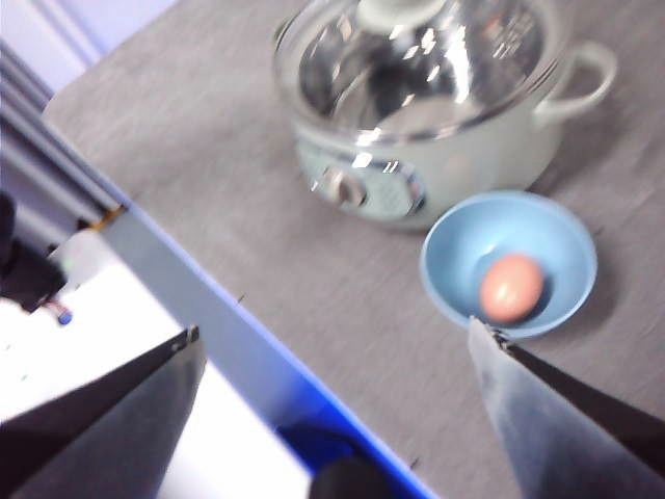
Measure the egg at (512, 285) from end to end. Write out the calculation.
Actual size ≈ 5.8 cm
Opposite edges: (494, 322), (527, 255)
Apparent size = √((527 − 494)² + (322 − 255)²) = 75 px
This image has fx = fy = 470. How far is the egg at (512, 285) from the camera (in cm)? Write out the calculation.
Distance from the camera = focal length × actual size ÷ apparent size = 470 × 5.8 ÷ 75 = 36.3 cm
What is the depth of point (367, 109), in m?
0.478
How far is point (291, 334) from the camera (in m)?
0.425
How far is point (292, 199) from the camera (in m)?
0.507
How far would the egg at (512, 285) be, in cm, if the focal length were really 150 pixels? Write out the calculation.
Distance from the camera = focal length × actual size ÷ apparent size = 150 × 5.8 ÷ 75 = 11.6 cm
